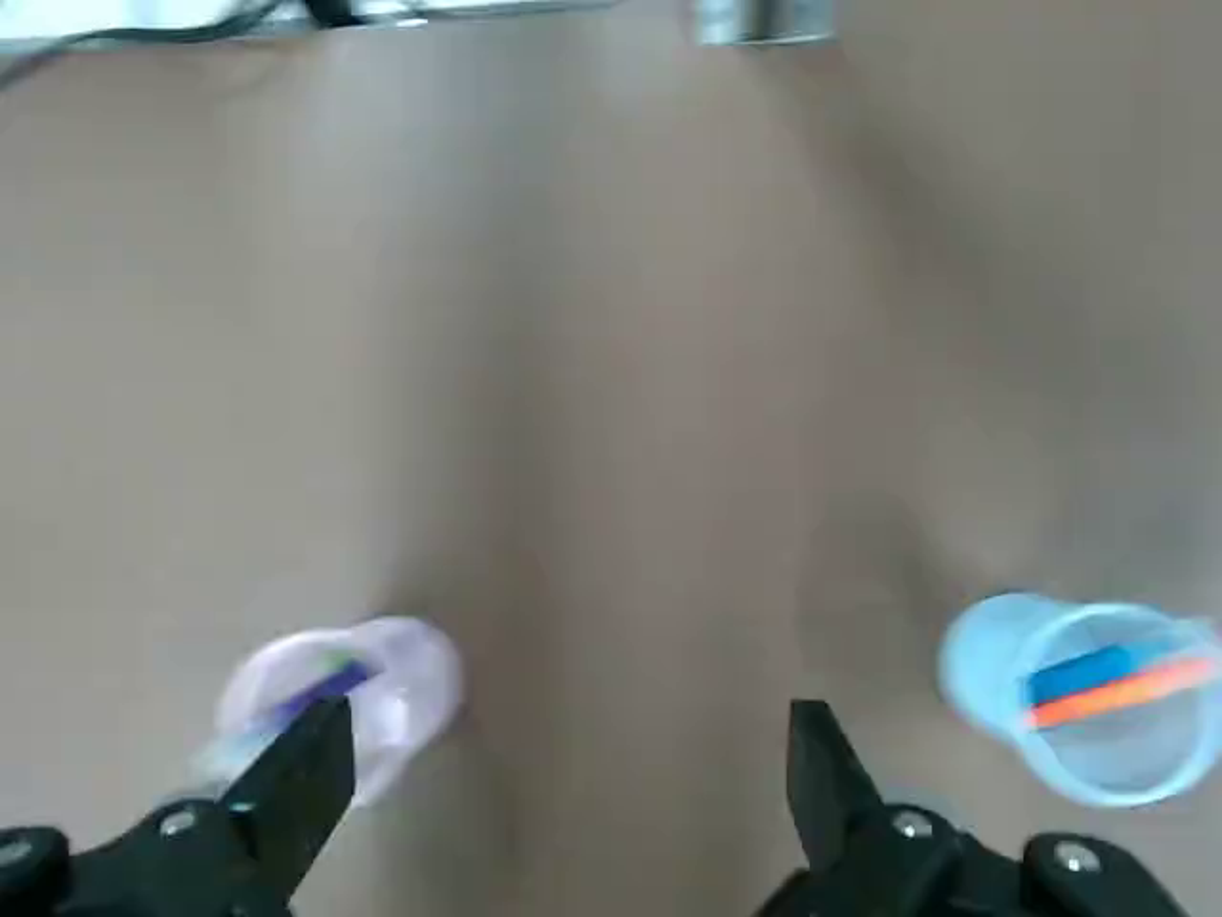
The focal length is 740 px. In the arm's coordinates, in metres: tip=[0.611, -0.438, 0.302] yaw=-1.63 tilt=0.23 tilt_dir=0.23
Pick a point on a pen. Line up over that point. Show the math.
Pen: at (1081, 671)
Going straight down, the gripper lands at: (641, 597)
Gap right in the image ≈ 0.236 m
Gap up in the image ≈ -0.034 m
Image right, in the arm's axes = (cos(yaw), sin(yaw)) = (cos(-1.63), sin(-1.63)) = (-0.059, -0.998)
Image up, in the arm's axes = (-sin(yaw), cos(yaw)) = (0.998, -0.059)
Move = gap right × image right + gap up × image up = 0.236 × (-0.059, -0.998) + (-0.034) × (0.998, -0.059) = (-0.048, -0.234) m
Goal = tip + move = (0.611, -0.438) + (-0.048, -0.234) = (0.563, -0.672) m
Distance to move = √((-0.048)² + (-0.234)²) = 0.239 m
Lined up before moving (within 0.02 m)? 0.239 ≥ 0.02, so no
